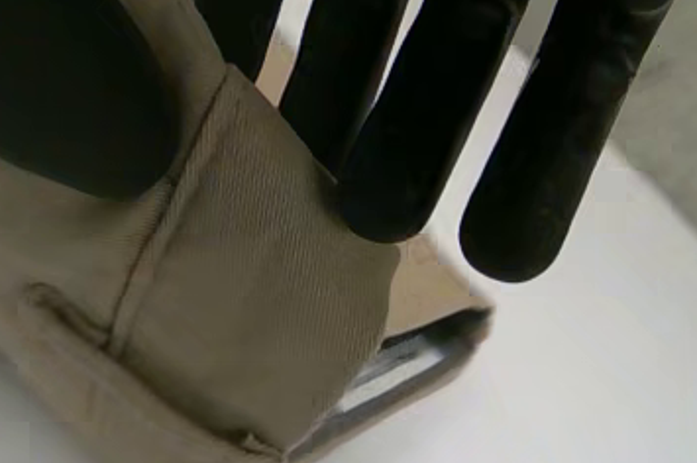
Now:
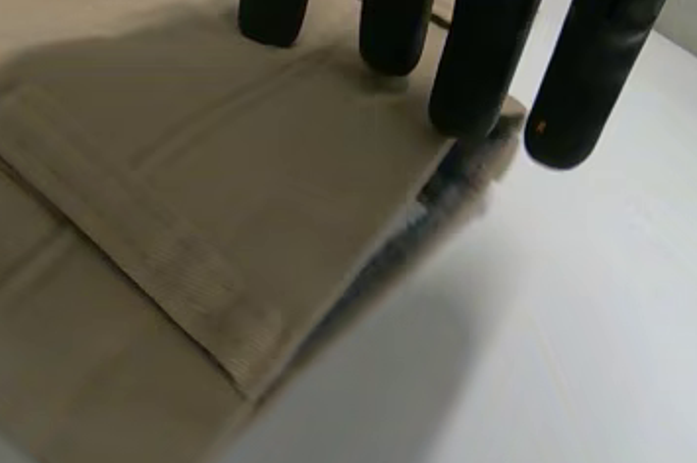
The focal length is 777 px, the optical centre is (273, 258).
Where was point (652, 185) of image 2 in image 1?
[611, 368]
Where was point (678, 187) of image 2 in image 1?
[632, 373]
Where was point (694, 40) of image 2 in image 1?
out of view
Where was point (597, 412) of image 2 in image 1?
out of view
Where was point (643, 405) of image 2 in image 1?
out of view
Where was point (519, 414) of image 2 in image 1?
out of view
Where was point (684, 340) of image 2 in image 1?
out of view
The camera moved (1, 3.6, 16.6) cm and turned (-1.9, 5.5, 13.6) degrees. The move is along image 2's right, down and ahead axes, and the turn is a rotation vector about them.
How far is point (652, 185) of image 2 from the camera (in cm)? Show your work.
In image 1: (611, 368)
Lens distortion: small
Corrected for the turn = (611, 368) rotated by (1.9, -5.5, -13.6) degrees = (538, 268)
Disparity in x = 538 − 652 = -114 px
Pixels from centre = 538 − 273 = 265 px
Depth = (focal length × move right − pixels from centre × move ahead) ÷ disparity = (777 × 1 − 265 × 16.6) ÷ (-114) = (777 − 4399) ÷ (-114) = -3622 ÷ (-114) = 31.8 cm
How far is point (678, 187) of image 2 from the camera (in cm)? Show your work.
In image 1: (632, 373)
Lens distortion: small
Corrected for the turn = (632, 373) rotated by (1.9, -5.5, -13.6) degrees = (558, 268)
Disparity in x = 558 − 678 = -120 px
Pixels from centre = 558 − 273 = 285 px
Depth = (focal length × move right − pixels from centre × move ahead) ÷ disparity = (777 × 1 − 285 × 16.6) ÷ (-120) = (777 − 4731) ÷ (-120) = -3954 ÷ (-120) = 33.0 cm
